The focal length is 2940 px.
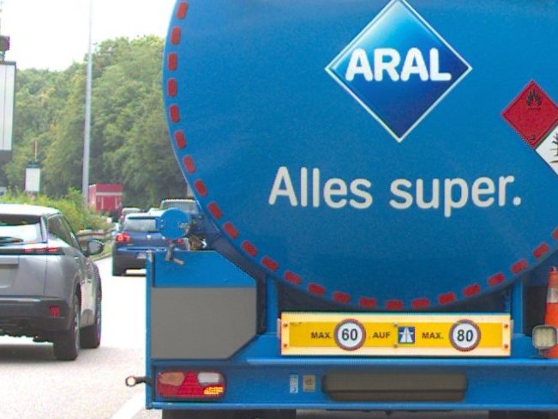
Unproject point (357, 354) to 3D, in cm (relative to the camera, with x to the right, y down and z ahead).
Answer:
(44, 80, 1639)

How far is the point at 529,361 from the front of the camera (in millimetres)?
13746

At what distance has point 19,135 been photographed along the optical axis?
70321 mm

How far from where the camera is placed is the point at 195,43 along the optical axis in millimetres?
16607

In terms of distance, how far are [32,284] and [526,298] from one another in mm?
13988

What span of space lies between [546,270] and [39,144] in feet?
185

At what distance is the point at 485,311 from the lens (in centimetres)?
1413

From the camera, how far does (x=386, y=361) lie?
13.8 m

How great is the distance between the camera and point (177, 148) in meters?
14.2

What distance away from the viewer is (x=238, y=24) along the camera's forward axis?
14129 millimetres

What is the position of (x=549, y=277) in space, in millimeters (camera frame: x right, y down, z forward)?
(1310, 329, 14192)

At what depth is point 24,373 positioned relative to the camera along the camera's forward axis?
27.4 metres

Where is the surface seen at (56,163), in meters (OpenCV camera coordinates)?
(-5.33, -1.10, 70.52)

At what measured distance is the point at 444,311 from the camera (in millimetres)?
14139
